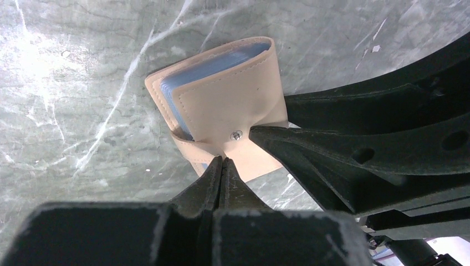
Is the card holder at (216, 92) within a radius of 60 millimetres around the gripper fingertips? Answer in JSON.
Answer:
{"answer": true}
